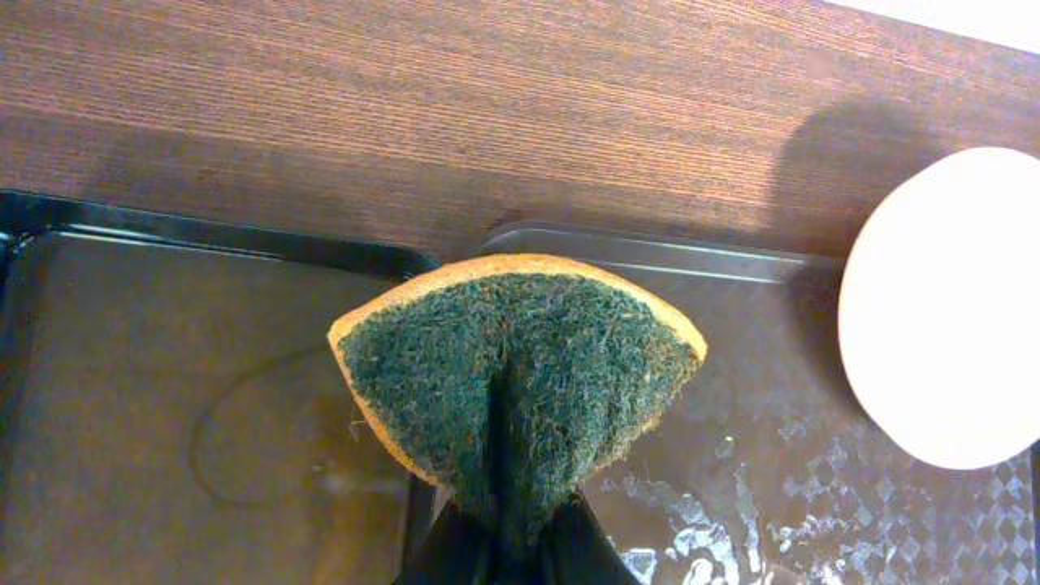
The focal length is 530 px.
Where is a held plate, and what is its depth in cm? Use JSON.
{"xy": [951, 311], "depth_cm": 33.4}
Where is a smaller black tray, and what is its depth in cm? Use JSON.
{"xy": [163, 407], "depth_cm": 22.7}
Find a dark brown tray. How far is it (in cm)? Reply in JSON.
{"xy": [780, 472], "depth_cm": 30.2}
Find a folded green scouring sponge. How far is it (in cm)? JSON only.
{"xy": [520, 382], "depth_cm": 7.8}
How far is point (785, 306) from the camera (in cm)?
31.4
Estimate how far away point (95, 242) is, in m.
0.23
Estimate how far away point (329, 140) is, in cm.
25.9
